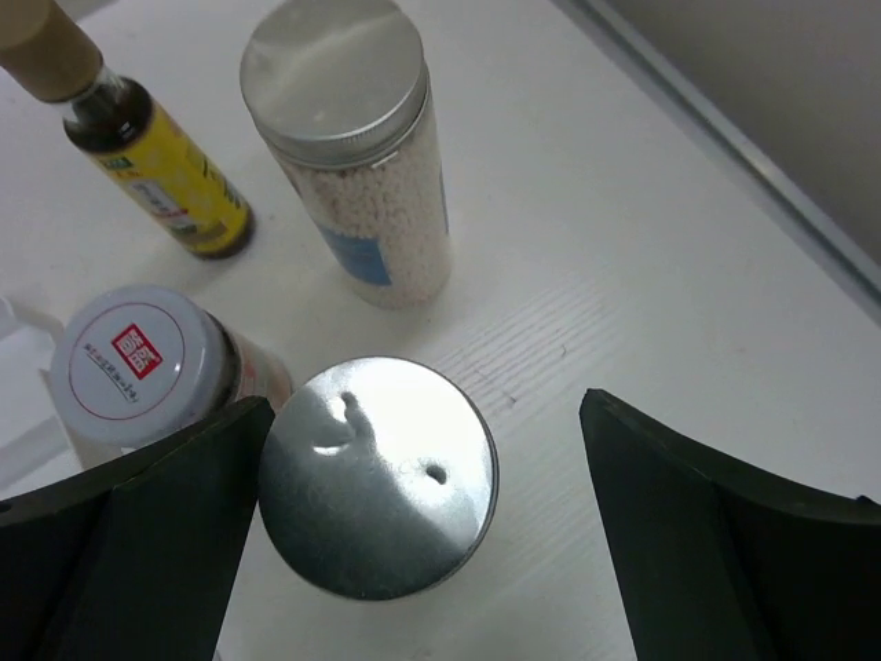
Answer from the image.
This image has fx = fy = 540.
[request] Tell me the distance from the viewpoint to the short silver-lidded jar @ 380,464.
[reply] 4.7 inches.
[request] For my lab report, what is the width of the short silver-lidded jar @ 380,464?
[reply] 2.1 inches.
